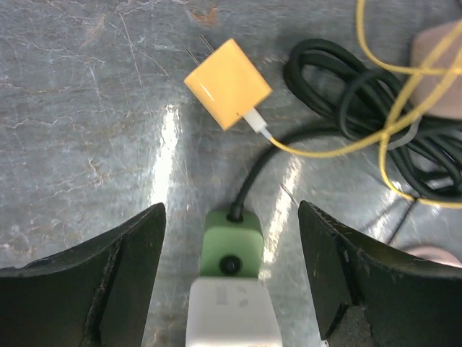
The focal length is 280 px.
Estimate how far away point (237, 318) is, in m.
0.170
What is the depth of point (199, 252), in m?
0.242
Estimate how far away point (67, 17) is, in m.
0.190
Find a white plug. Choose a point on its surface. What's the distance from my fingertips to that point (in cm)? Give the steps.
Where the fingertips would meet: pixel (231, 210), depth ~ 14.9 cm
White plug: pixel (229, 311), depth ~ 17.4 cm
Ahead = object depth - fingertip depth = 17.4 - 14.9 = 2.5 cm
Right of the fingertips ~ -0.2 cm
Down from the fingertips ~ 6.6 cm
Distance = sqrt(ahead**2 + right**2 + down**2) = sqrt(2.5**2 + (-0.2)**2 + 6.6**2) = 7.1 cm
